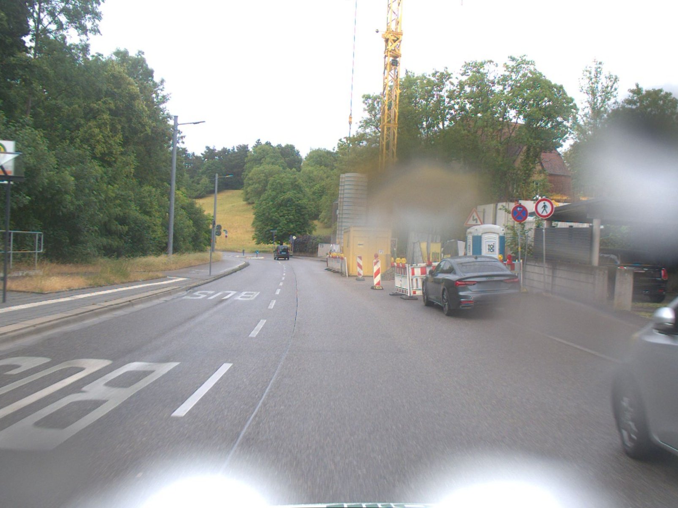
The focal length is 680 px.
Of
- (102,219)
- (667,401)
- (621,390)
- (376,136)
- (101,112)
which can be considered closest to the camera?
(667,401)

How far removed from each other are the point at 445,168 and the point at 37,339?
47.2 meters

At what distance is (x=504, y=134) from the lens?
2245 inches

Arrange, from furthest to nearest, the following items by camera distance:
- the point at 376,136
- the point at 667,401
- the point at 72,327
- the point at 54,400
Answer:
1. the point at 376,136
2. the point at 72,327
3. the point at 54,400
4. the point at 667,401

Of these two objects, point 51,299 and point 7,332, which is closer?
point 7,332

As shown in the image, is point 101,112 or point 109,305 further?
point 101,112

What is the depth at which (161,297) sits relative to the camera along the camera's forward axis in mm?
20419

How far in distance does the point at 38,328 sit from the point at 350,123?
132ft

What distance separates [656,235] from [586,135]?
41472mm

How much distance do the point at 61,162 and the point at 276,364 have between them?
76.0 ft

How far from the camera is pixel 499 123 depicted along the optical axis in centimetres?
6185

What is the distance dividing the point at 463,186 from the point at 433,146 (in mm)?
4781

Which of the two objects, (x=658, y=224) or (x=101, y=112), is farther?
(x=101, y=112)

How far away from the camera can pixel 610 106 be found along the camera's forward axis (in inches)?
2477

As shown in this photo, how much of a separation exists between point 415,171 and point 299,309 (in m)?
42.7

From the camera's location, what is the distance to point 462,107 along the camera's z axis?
197 feet

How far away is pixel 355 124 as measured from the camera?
56.3 metres

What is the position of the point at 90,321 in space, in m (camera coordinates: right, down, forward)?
(-4.86, 1.25, 13.44)

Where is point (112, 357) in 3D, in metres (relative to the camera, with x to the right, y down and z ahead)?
(-3.11, 1.35, 9.40)

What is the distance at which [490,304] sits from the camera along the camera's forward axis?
1621cm

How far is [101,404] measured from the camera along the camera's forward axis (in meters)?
6.55

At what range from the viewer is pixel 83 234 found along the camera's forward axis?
3093 cm

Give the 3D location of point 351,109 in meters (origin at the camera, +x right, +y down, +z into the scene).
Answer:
(0.94, -9.99, 49.59)
